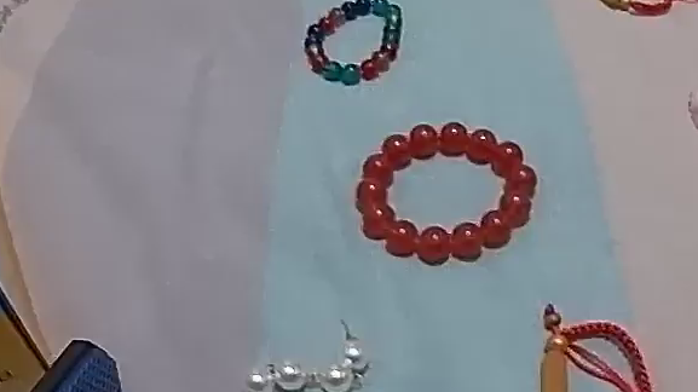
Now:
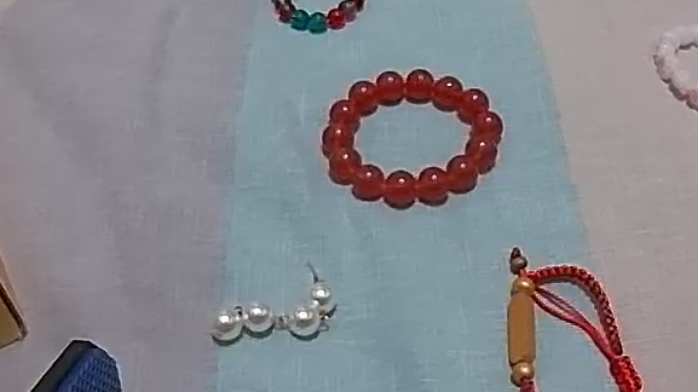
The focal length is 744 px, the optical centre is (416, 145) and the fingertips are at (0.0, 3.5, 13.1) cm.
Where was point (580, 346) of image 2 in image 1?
out of view
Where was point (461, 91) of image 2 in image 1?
[495, 144]
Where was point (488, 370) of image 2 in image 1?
out of view
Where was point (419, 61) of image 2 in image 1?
[452, 113]
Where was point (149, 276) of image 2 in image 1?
[187, 333]
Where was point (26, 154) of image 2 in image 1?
[62, 205]
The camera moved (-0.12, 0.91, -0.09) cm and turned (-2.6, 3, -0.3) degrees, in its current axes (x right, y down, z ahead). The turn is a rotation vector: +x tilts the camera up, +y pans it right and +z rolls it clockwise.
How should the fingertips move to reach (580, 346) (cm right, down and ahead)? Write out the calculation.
In image 1: out of view, so can't triangulate
Depth ≈ 26.0 cm
Right of the camera ≈ 6.0 cm
Down from the camera ≈ 7.3 cm
Offset = (right, down, depth) − fingertips = (6.0, 7.3, 26.0) − (0.0, 3.5, 13.1) = (6.0, 3.8, 12.9) cm
Between the fingers? no
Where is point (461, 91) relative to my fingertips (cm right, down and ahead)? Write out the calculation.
In image 1: (495, 144)
Lens distortion: small
With the camera's turn undone = (495, 144) rotated by (2.6, -3, 0.3) degrees = (456, 111)
Disparity in y = 111 − 91 = 20 px
Pixels from centre = 111 − 145 = -34 px
Depth = (focal length × move down − pixels from centre × move ahead) / disparity = (744 × 0.91 − (-34) × (-0.09)) / 20 = (677.04 − 3.06) / 20 = 673.98 / 20 = 33.7 cm
Right of the camera = (x − centre x) × depth / focal length = (461 − 416) × 33.7 / 744 = 2.0 cm
Down from the camera = (y − centre y) × depth / focal length = (91 − 145) × 33.7 / 744 = -2.4 cm
Offset = (right, down, depth) − fingertips = (2.0, -2.4, 33.7) − (0.0, 3.5, 13.1) = (2.0, -5.9, 20.6) cm
Between the fingers? no
